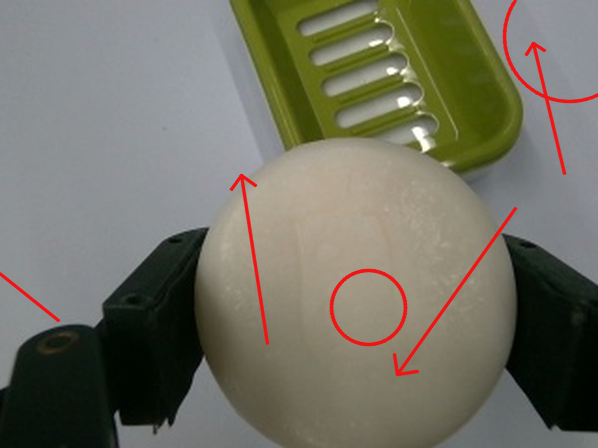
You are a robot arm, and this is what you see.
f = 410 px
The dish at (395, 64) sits 19.4 centimetres from the camera.
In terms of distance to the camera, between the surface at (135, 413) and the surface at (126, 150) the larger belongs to the surface at (126, 150).
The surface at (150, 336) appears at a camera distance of 6.6 centimetres.
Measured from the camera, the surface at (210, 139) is 20.2 centimetres away.
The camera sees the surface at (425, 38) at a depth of 19.1 centimetres.
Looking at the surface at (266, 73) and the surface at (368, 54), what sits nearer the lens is the surface at (266, 73).
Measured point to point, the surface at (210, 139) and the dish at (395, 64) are 9.7 centimetres apart.
